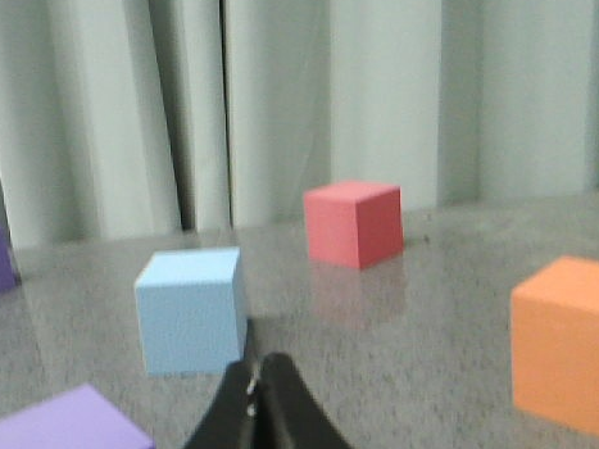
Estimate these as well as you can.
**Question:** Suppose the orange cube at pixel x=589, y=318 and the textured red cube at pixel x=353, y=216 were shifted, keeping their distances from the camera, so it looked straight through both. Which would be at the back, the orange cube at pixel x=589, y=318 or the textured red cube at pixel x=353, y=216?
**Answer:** the textured red cube

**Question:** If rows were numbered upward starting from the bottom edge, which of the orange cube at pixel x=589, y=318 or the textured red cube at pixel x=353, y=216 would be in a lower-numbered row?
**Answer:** the orange cube

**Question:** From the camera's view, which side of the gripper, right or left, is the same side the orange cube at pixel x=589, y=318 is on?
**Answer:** right

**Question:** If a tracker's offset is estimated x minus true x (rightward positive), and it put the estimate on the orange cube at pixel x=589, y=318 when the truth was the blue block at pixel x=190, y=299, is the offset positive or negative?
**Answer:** positive

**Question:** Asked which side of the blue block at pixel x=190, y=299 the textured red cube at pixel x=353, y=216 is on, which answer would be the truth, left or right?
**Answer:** right

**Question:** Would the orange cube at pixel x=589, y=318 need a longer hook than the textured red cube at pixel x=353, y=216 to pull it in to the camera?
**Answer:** no

